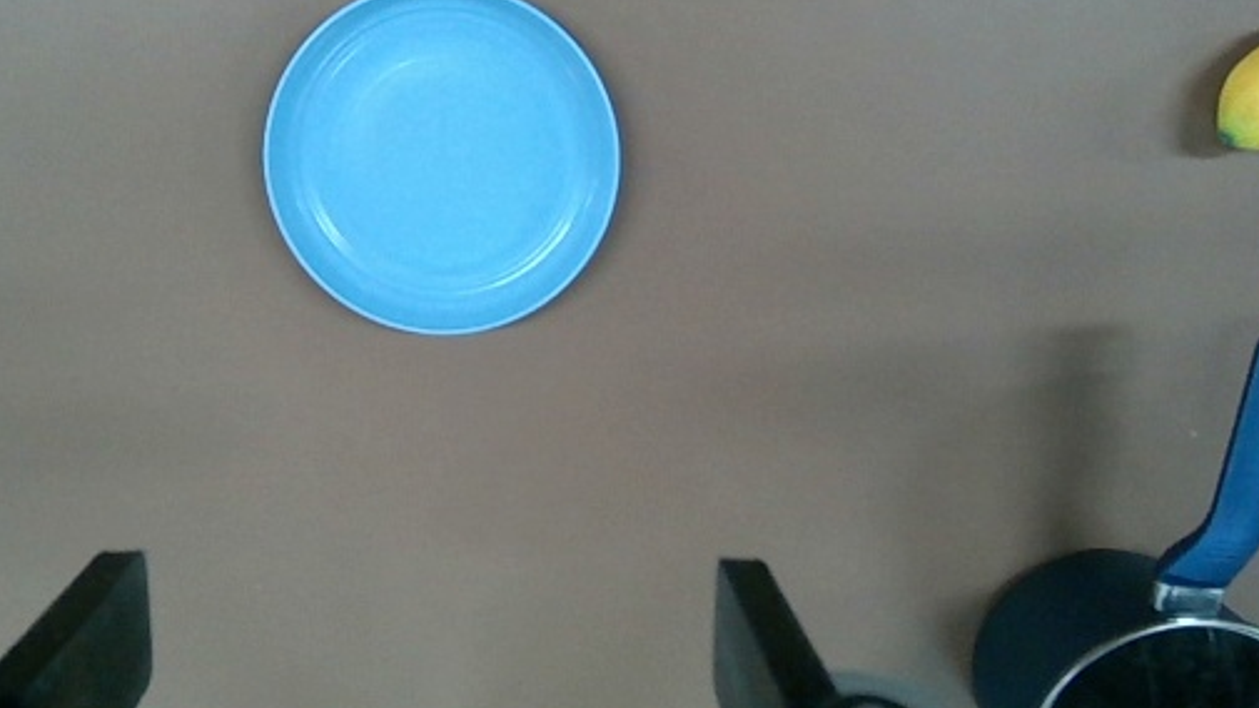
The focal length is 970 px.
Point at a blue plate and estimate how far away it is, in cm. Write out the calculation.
Pixel: (440, 125)
Endpoints: (265, 157), (619, 157)
Span in the image = 619 − 265 = 354 px
Physical span ≈ 20.0 cm
Distance = focal length × physical span / span in the image = 970 × 20.0 / 354 = 54.8 cm
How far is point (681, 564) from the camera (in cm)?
61.5
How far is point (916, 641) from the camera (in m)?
0.62
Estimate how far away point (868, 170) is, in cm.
56.2
